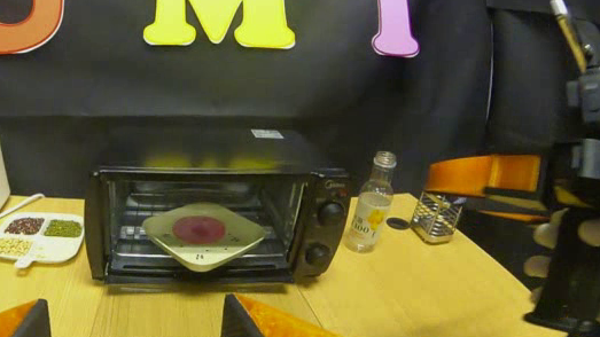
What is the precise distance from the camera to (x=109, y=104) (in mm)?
648

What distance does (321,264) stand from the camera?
0.483m

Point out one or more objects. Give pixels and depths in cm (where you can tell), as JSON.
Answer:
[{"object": "glass holder", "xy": [436, 214]}, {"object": "small clear bottle", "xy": [371, 202]}, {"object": "white divided dish", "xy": [37, 238], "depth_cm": 44.3}, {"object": "black electric oven", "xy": [216, 205], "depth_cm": 54.6}]

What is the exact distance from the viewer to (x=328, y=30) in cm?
80.4

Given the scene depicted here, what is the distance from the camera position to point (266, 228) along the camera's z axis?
53.5 cm

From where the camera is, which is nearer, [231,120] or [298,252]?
[298,252]

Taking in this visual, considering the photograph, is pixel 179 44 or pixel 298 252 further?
pixel 179 44

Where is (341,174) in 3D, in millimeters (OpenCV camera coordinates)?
(53, 9, 458)

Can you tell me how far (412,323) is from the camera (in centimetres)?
45.3

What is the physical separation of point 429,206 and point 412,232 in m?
0.064

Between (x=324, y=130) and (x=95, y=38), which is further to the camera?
(x=324, y=130)

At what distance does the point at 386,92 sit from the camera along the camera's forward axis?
914 mm

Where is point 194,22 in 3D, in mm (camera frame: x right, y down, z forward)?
(-196, -343, 679)

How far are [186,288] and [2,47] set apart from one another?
636 mm

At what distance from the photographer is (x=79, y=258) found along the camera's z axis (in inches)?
17.84

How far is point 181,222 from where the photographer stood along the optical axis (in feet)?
1.608

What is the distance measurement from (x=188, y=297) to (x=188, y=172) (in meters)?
0.193

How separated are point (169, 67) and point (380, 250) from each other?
0.567 m
